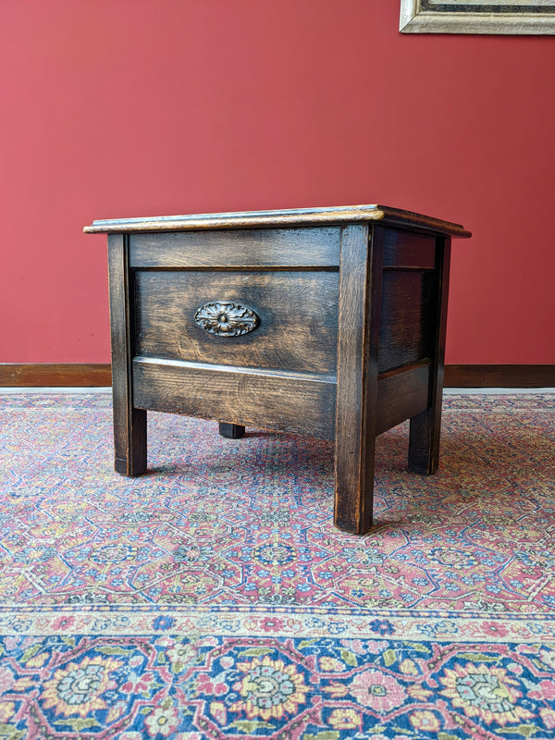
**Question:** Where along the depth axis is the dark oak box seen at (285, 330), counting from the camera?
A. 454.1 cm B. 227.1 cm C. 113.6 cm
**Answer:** C

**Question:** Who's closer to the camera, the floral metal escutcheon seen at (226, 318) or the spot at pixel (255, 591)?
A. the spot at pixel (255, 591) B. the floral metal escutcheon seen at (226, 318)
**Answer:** A

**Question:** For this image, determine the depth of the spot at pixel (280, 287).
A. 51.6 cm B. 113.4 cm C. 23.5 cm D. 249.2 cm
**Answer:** B

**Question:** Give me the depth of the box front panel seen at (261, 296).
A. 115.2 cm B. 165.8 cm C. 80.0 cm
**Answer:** A

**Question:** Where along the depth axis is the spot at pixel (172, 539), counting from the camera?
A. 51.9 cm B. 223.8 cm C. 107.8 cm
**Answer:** C

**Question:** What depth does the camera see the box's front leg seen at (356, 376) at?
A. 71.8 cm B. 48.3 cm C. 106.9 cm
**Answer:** C

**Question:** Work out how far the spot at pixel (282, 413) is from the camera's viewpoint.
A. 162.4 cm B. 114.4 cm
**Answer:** B

